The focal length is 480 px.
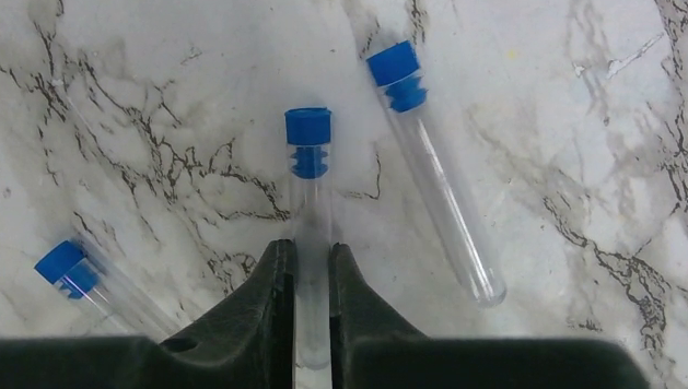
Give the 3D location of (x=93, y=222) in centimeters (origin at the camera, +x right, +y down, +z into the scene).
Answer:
(-8.2, 0.9, 15.2)

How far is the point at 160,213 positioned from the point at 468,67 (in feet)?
0.34

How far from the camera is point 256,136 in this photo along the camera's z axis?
0.14 m

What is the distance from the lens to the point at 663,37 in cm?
13.1

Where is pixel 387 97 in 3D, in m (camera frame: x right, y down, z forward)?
(0.013, -0.028, 0.138)

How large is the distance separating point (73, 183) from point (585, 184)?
0.521 feet

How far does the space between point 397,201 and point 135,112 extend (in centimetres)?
8.4

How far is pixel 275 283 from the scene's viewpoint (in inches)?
4.14

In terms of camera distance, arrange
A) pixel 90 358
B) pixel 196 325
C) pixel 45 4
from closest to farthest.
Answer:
pixel 90 358, pixel 196 325, pixel 45 4

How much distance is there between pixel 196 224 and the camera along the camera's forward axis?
0.496 feet

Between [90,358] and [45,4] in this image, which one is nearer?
[90,358]

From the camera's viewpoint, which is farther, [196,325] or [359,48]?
[359,48]

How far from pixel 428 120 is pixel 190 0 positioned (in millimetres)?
76

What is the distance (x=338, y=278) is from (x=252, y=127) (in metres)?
0.06

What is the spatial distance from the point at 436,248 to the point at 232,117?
0.246 ft

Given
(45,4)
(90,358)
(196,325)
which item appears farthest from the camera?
(45,4)

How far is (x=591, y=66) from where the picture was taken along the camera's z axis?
0.439ft

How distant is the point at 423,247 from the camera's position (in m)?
0.15

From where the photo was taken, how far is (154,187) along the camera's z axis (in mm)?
148

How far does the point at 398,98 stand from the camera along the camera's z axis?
13.7 cm

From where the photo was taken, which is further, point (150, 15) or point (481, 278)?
point (481, 278)

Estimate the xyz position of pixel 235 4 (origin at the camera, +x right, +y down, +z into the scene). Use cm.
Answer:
(-3.0, -5.3, 13.2)

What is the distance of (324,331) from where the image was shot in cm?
16.1
